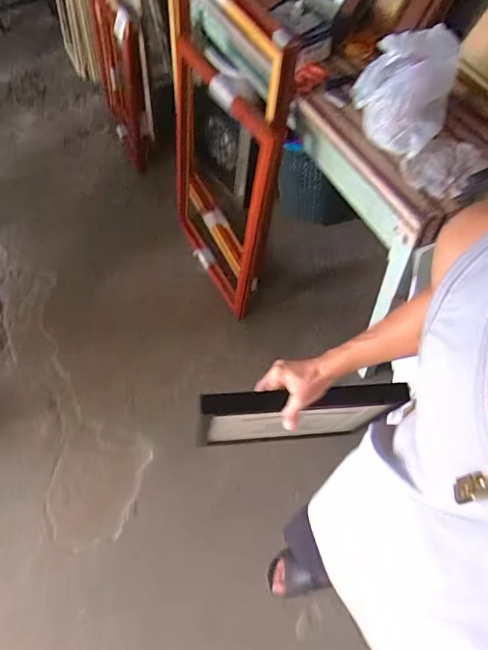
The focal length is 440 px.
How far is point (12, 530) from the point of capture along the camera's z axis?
142.9cm

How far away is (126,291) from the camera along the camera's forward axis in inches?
97.66

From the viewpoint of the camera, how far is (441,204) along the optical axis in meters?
0.868

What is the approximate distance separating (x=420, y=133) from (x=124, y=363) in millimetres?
1256

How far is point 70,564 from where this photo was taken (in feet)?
4.354

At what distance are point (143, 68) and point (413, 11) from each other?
56.70 inches

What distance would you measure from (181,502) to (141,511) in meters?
0.131

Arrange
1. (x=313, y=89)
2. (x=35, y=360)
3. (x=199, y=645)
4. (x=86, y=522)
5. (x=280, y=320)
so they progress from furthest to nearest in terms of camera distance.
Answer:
(x=280, y=320), (x=35, y=360), (x=86, y=522), (x=199, y=645), (x=313, y=89)

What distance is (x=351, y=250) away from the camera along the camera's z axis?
1.832 m

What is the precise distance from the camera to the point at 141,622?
126.0 cm

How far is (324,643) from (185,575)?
0.433m

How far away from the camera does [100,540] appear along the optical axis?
53.70 inches

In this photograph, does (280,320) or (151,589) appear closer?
(151,589)

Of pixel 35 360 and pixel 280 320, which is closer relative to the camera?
pixel 35 360

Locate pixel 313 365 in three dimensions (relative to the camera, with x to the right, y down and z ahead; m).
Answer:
(0.098, 0.057, 0.619)

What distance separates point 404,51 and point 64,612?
1.643 metres

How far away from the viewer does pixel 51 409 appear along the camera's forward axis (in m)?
1.631

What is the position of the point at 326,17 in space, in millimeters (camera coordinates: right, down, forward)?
(202, -755, 1078)

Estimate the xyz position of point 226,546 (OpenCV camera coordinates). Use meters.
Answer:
(-0.054, 0.684, 1.359)

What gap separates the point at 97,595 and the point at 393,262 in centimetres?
125.0

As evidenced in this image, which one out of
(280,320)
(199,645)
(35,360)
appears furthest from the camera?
(280,320)

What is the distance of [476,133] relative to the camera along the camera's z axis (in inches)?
36.41
